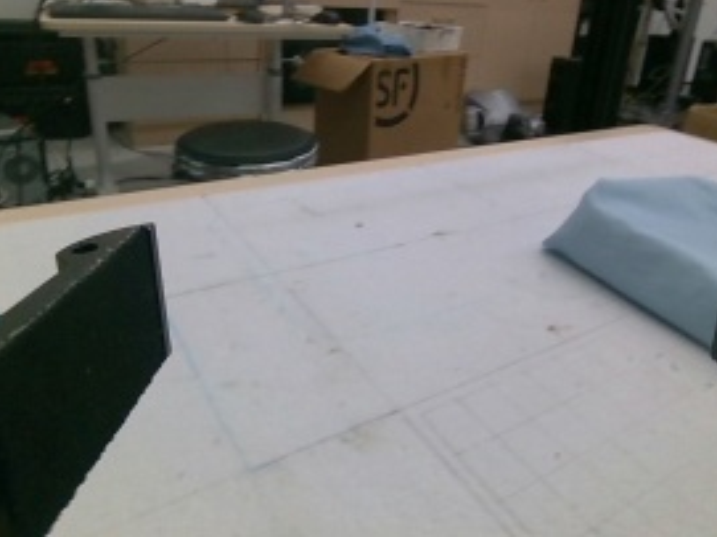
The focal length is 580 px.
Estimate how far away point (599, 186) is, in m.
0.361
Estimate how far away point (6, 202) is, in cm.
149.3
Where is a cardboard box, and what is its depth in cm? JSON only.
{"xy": [390, 104], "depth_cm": 194.3}
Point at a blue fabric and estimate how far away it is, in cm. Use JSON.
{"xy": [646, 234], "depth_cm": 32.8}
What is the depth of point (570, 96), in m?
2.984
